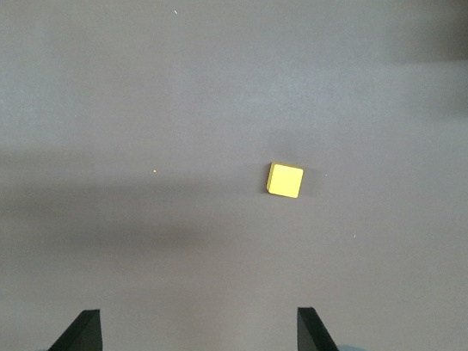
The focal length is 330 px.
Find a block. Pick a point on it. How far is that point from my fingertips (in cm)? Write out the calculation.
Where the fingertips would meet: pixel (199, 314), depth ≈ 16.4 cm
Block: pixel (286, 180), depth ≈ 56.2 cm
Forward = object depth - fingertip depth = 56.2 - 16.4 = 39.8 cm
Right of the fingertips ≈ 12.0 cm
Down from the fingertips ≈ -8.2 cm
Distance = √(forward² + right² + down²) = √(39.8² + 12.0² + (-8.2)²) = 42.4 cm
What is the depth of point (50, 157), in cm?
61.2
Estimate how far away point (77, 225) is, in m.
0.63
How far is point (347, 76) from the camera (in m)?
0.57
